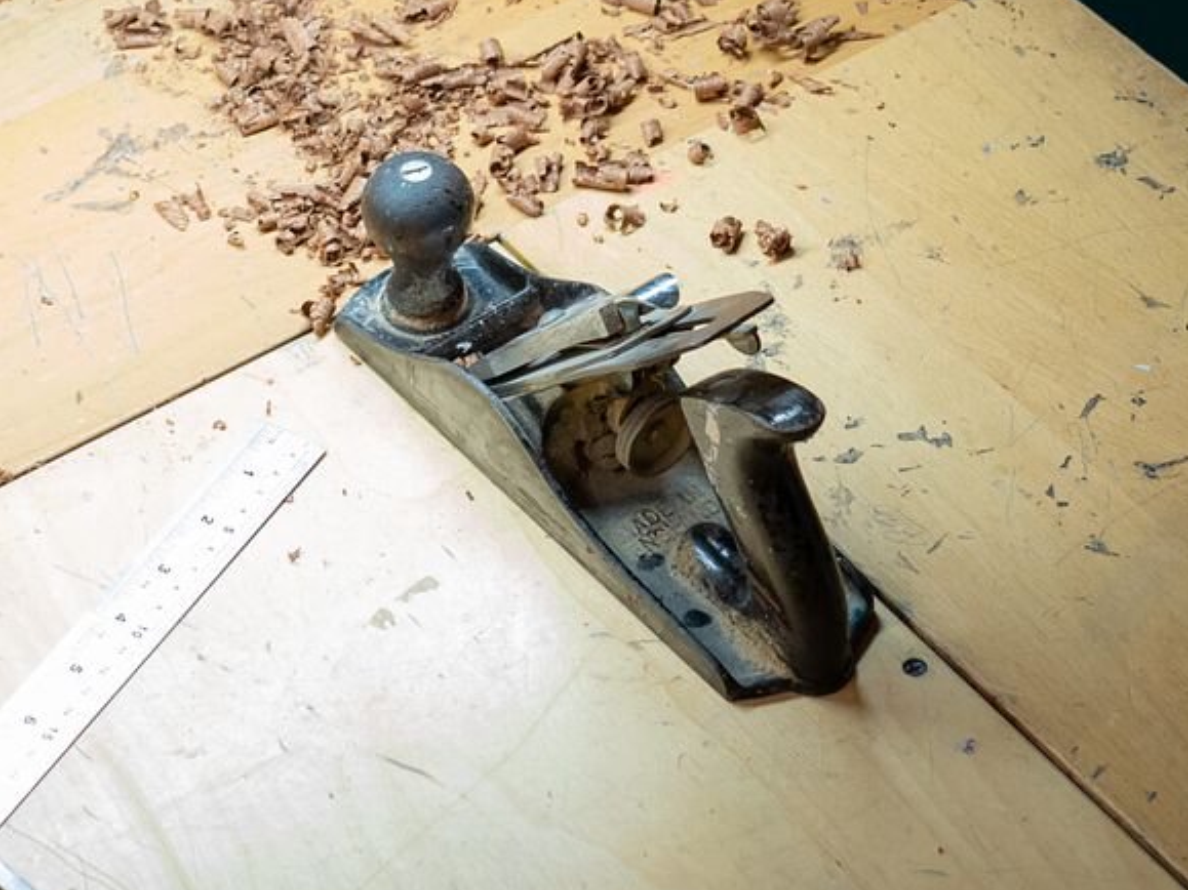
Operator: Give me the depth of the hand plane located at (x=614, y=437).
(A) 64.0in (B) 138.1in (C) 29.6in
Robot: A
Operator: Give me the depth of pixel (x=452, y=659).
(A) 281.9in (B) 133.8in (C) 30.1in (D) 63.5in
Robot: D
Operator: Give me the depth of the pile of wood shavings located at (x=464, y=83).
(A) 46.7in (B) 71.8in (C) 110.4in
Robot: B
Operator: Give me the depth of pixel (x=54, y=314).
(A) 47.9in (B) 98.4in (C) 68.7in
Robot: C
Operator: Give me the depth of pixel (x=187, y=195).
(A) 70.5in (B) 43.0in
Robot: A
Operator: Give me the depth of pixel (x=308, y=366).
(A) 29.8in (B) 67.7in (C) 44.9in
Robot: B
